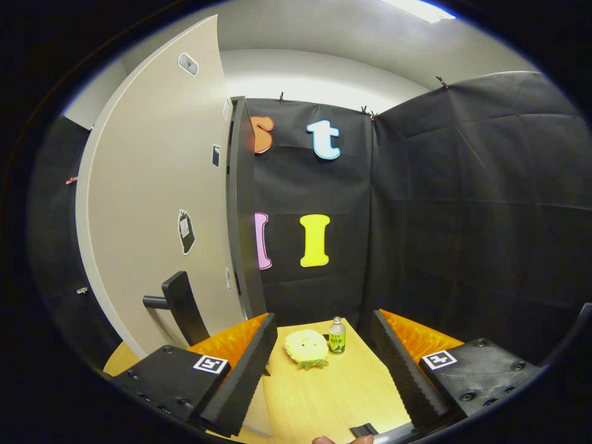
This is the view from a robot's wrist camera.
Operator: How far does the camera sit from point (386, 190)? Measure in millimetres. Reply in plain English.
Robot: Around 1010 mm.
Operator: How far does the camera sit from point (322, 254)? Measure in millimetres. Reply in plain English.
Robot: Around 1114 mm.
Operator: How far does the camera sit from point (413, 216)? Measure in millimetres. Reply in plain English.
Robot: Around 835 mm.
Operator: How far does the camera sit from point (213, 352)? Measure in millimetres. Reply in plain English.
Robot: Around 80 mm.
Operator: How far does the camera sit from point (307, 332)? Measure in millimetres. Reply in plain English.
Robot: Around 685 mm.
